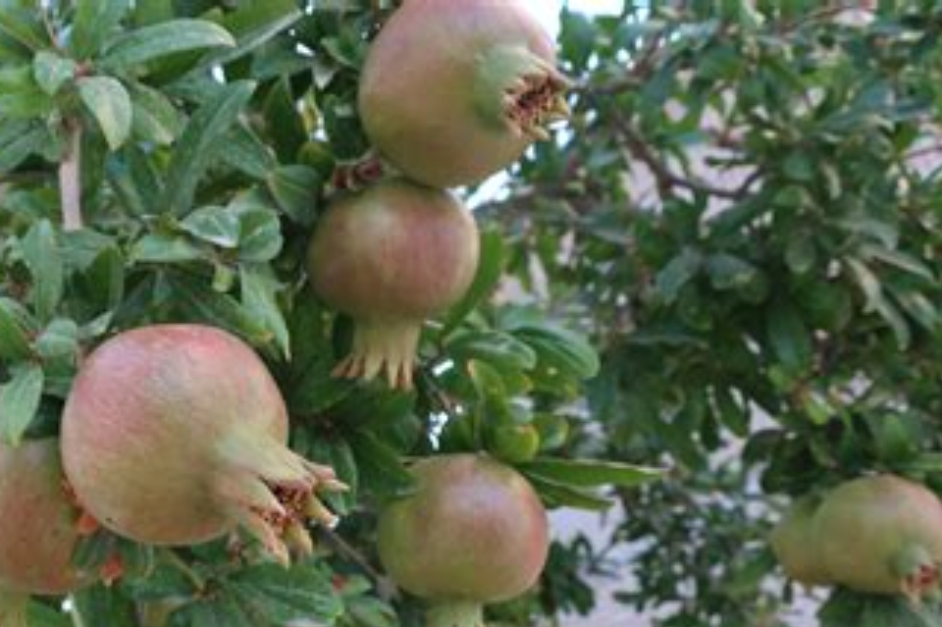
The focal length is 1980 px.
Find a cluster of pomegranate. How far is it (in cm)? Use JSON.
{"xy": [869, 537], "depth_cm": 116.0}
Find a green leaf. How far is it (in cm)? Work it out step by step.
Position in the image: (593, 472)
Endpoints: (519, 469), (663, 475)
Span in the image = sqrt((663 - 519)**2 + (475 - 469)**2) = 144 px
True span ~ 6.3 cm
Depth = focal length * true span / span in the image = 1980 * 6.3 / 144 = 86.6 cm
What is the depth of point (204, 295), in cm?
74.0
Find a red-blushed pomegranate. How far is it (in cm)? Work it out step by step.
Position in the image: (186, 443)
Endpoints: (78, 378), (331, 522)
Span in the image = sqrt((331 - 78)**2 + (522 - 378)**2) = 291 px
True span ~ 9.7 cm
Depth = focal length * true span / span in the image = 1980 * 9.7 / 291 = 66.0 cm
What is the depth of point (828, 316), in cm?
129.3
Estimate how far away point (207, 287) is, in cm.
74.0
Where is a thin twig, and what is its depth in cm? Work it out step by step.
Position in the image: (72, 178)
Endpoints: (72, 228), (75, 122)
Span in the image = sqrt((75 - 72)**2 + (228 - 122)**2) = 106 px
True span ~ 4.0 cm
Depth = focal length * true span / span in the image = 1980 * 4.0 / 106 = 74.7 cm
